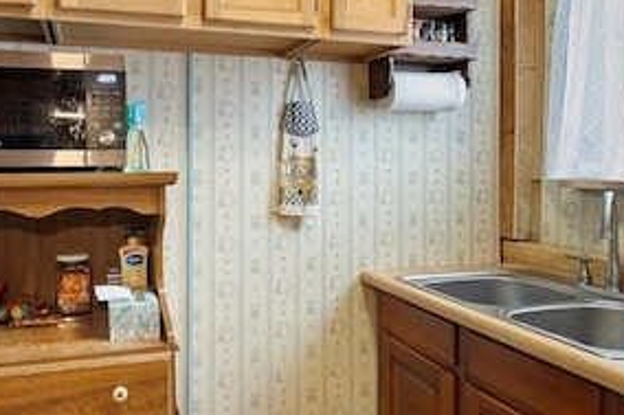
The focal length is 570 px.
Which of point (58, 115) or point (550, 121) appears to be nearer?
point (58, 115)

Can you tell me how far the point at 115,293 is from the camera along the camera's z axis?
1.45m

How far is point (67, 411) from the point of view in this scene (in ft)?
4.27

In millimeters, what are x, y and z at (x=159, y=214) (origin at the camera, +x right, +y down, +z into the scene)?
(-417, 15, 1496)

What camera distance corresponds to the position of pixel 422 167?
7.35ft

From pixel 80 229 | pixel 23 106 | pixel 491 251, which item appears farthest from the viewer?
pixel 491 251

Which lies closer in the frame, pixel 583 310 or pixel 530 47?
pixel 583 310

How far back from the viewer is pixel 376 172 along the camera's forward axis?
217 centimetres

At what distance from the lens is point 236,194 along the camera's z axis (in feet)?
6.40

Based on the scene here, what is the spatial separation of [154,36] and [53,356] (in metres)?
0.93

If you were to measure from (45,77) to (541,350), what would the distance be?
134cm

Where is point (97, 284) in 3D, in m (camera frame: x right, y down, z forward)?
(-0.66, 0.23, 1.68)

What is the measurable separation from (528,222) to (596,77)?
593mm

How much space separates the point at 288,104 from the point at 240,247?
52 centimetres

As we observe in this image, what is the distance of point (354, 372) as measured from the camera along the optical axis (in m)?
2.21

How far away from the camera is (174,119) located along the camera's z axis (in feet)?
6.02

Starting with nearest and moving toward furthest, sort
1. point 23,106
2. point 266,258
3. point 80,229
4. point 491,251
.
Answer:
point 23,106 → point 80,229 → point 266,258 → point 491,251

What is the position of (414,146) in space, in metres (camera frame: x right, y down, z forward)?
(0.36, -0.24, 2.22)

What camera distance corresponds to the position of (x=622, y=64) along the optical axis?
6.35 feet

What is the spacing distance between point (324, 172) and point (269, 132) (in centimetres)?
26

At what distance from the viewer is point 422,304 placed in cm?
183

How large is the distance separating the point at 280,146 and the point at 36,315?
950 mm

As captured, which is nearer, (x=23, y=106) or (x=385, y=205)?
(x=23, y=106)
